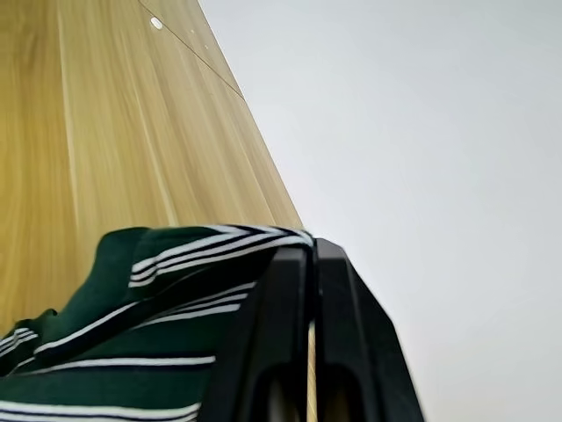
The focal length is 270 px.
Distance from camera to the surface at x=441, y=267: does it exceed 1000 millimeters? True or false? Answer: false
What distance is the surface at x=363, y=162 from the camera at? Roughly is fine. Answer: approximately 691 millimeters
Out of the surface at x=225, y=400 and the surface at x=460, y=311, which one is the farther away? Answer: the surface at x=460, y=311
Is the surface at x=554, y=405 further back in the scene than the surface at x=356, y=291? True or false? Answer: true
